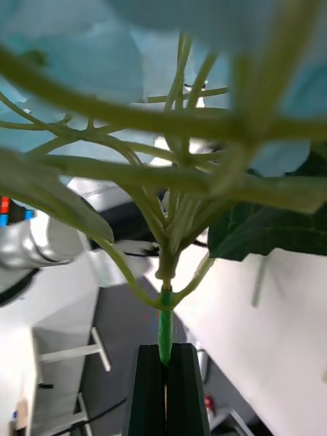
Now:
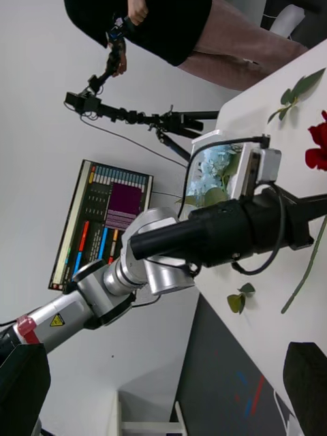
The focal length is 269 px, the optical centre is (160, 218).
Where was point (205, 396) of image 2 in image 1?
[119, 319]
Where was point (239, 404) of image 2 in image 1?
[149, 321]
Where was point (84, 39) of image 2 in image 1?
out of view
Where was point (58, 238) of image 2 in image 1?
out of view
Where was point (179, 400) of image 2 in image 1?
[96, 326]
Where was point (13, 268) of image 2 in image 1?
out of view
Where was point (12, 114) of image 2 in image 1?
out of view
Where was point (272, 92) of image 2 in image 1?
out of view
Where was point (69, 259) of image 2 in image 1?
out of view
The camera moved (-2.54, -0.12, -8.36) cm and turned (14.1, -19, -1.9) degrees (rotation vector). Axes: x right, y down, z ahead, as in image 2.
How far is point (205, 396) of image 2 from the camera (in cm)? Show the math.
Match in image 1: (119, 319)
Lens distortion: small
With the camera's turn undone = (119, 319) rotated by (-14.1, 19, 1.9) degrees = (205, 405)
Disparity in y = 405 − 396 = 9 px, too small to triangulate
Depth by eye ≈ 235.7 cm
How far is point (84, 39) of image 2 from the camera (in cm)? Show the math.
Match in image 1: out of view, so can't triangulate
Depth by eye ≈ 231.0 cm
